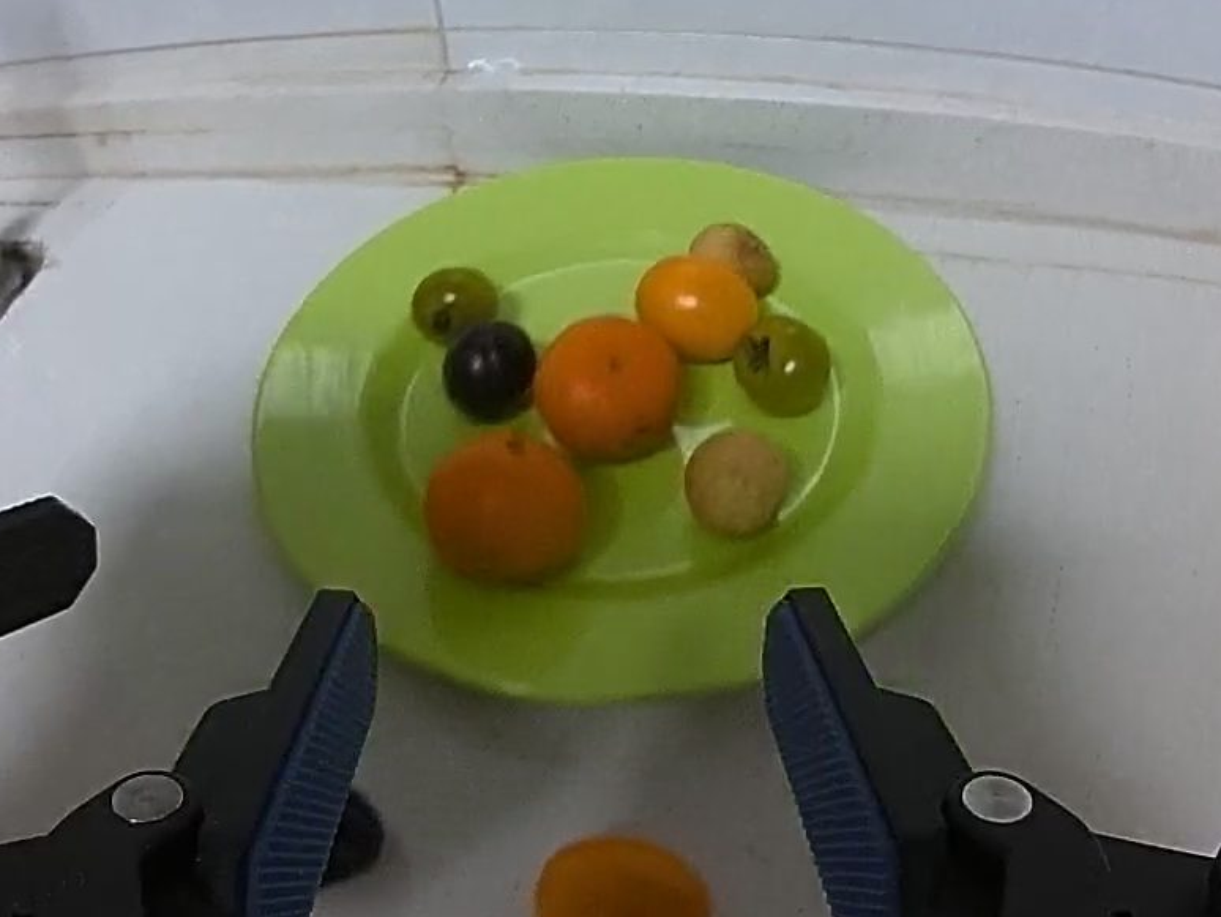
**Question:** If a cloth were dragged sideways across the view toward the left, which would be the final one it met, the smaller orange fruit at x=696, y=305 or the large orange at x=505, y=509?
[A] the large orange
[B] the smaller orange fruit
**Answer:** [A]

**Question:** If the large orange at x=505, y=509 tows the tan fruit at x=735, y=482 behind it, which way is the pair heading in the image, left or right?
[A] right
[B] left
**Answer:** [B]

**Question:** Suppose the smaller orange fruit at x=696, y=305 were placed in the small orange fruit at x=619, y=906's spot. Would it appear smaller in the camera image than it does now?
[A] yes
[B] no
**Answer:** [B]

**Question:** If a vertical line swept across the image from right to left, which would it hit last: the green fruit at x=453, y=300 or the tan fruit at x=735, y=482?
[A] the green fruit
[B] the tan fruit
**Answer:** [A]

